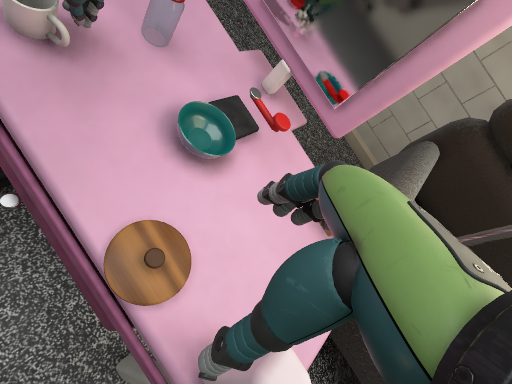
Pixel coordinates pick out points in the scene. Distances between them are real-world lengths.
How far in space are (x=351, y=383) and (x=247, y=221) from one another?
1449 millimetres

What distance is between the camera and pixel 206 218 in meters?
0.514

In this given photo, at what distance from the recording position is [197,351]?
42.1 centimetres

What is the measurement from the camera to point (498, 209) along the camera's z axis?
4.270ft

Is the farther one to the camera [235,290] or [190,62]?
[190,62]

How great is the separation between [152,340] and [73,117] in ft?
1.180

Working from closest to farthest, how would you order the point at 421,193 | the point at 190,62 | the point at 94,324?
the point at 190,62, the point at 94,324, the point at 421,193

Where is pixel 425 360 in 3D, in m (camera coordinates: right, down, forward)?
(0.038, 0.038, 0.063)

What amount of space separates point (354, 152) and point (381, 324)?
2.532 m

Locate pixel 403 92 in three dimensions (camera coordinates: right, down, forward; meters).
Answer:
(0.290, -0.196, 0.556)

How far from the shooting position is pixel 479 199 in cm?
133.3

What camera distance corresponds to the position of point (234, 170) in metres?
0.595

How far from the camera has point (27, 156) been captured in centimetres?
40.2

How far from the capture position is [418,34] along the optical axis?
49.5 cm

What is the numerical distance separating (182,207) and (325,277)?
42.9cm

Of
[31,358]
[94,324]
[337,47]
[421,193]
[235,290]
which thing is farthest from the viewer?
[421,193]

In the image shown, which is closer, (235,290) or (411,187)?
(235,290)

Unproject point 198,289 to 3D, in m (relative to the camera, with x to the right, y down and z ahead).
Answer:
(-0.093, 0.158, 0.457)

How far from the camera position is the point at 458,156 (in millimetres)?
1316

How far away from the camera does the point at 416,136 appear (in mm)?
2252

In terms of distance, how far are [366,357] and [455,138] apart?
41.06 inches

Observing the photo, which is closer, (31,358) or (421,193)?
(31,358)

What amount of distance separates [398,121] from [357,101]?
1.823m
